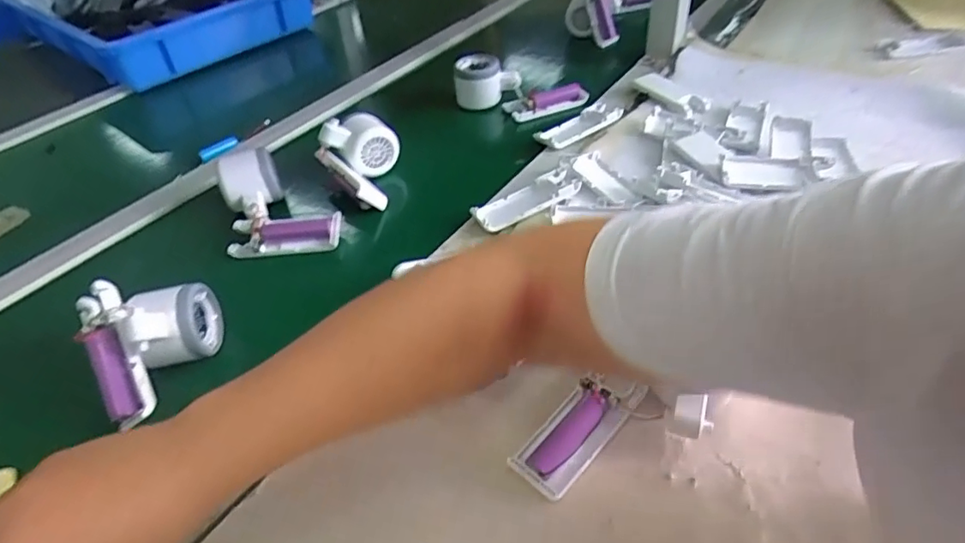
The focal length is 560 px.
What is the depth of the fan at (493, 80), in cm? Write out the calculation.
Opposite edges: (453, 68), (587, 101)
Actual span ≈ 17.8 cm
Apparent span = sqrt((587 - 453)^2 + (101 - 68)^2) = 138 px
Depth = focal length * actual span / apparent span = 560 * 17.8 / 138 = 72.2 cm
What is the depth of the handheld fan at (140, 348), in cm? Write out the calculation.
Opposite edges: (117, 288), (118, 429)
Actual span ≈ 10.5 cm
Apparent span = sqrt((118 - 117)^2 + (429 - 288)^2) = 141 px
Depth = focal length * actual span / apparent span = 560 * 10.5 / 141 = 41.7 cm
